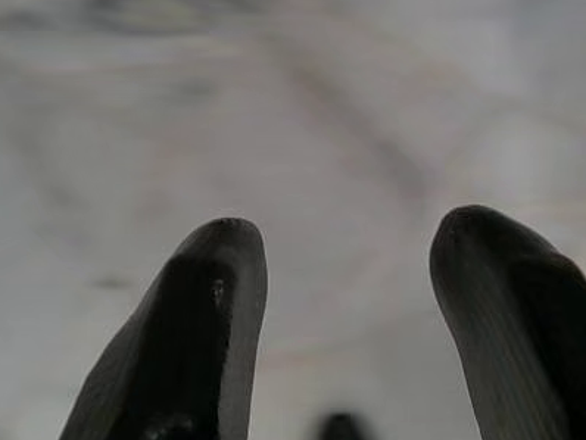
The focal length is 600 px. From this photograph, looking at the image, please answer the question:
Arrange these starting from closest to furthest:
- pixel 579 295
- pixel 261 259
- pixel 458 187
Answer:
pixel 579 295 → pixel 261 259 → pixel 458 187

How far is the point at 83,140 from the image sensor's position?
2.678 feet

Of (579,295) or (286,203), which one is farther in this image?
(286,203)

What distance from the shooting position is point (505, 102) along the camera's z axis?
0.789 m

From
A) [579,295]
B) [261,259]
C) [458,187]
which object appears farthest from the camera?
[458,187]

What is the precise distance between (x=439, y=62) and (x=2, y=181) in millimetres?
619

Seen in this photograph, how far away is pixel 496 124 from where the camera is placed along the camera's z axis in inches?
30.96

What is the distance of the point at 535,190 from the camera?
0.774 meters

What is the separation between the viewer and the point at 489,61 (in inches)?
31.41

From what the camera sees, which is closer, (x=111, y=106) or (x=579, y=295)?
(x=579, y=295)

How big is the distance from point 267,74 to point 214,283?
0.769 metres

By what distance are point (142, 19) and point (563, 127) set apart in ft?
1.962

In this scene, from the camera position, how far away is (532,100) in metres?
0.788

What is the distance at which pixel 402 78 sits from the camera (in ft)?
2.629

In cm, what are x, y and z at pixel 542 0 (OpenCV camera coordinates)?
(34.8, -30.5, 80.6)

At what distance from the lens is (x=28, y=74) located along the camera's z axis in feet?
2.720

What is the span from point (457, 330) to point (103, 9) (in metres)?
0.859

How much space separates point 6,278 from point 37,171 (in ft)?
0.490

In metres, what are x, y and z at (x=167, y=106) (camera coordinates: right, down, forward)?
(-0.172, -0.155, 0.815)

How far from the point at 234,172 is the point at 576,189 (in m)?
0.453

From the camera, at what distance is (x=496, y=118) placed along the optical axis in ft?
2.583

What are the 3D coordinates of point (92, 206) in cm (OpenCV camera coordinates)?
(-27.0, -1.8, 80.7)

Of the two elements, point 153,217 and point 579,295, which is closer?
point 579,295
